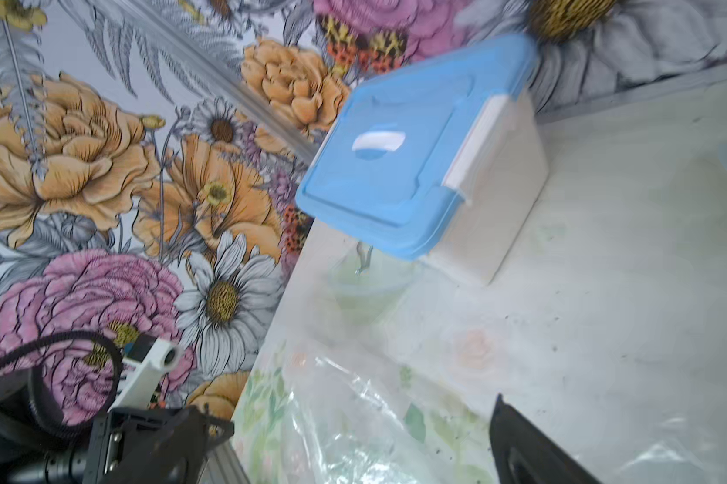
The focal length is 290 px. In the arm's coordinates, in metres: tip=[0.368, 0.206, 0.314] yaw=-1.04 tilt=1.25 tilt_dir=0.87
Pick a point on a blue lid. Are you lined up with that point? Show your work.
Blue lid: at (426, 158)
Spot straight below the gripper: (582, 464)
Error right in the image ≈ -0.006 m
Error up in the image ≈ 0.248 m
Image right, in the arm's axes = (cos(yaw), sin(yaw)) = (cos(-1.04), sin(-1.04)) = (0.506, -0.862)
Image up, in the arm's axes = (-sin(yaw), cos(yaw)) = (0.862, 0.506)
Move = error right × image right + error up × image up = -0.006 × (0.506, -0.862) + 0.248 × (0.862, 0.506) = (0.211, 0.131) m
Goal = tip + move = (0.368, 0.206) + (0.211, 0.131) = (0.579, 0.337) m
Distance to move = √(0.211² + 0.131²) = 0.248 m
Lined up (within 0.02 m)? 0.248 ≥ 0.02, so no
